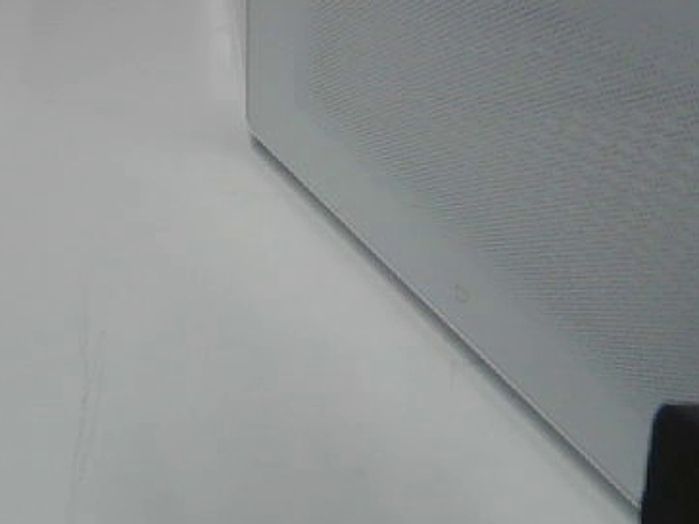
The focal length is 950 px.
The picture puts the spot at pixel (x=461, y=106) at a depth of 362 mm.
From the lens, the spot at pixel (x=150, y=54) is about 566 mm away.
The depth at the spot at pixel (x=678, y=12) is 273 mm.
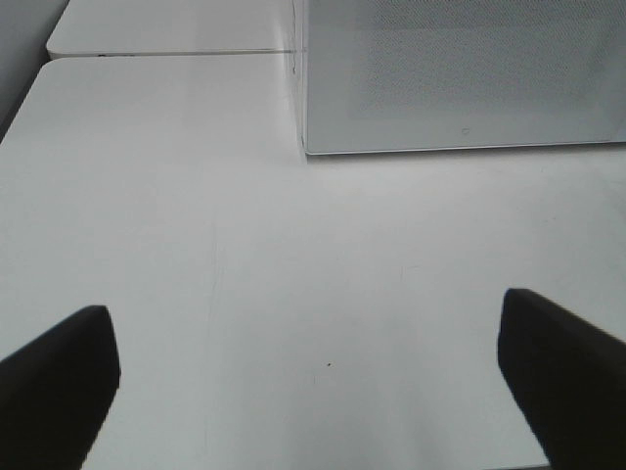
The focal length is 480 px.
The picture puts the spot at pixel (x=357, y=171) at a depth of 496 mm.
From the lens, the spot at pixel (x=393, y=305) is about 388 mm away.
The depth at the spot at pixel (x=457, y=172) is 494 mm.
